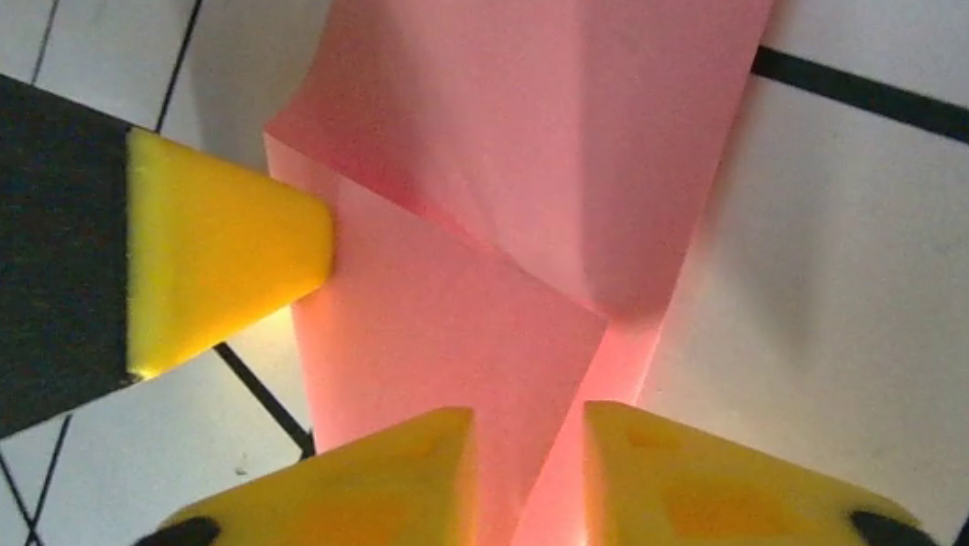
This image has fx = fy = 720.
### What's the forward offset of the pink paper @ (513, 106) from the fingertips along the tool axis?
Approx. 4.8 cm

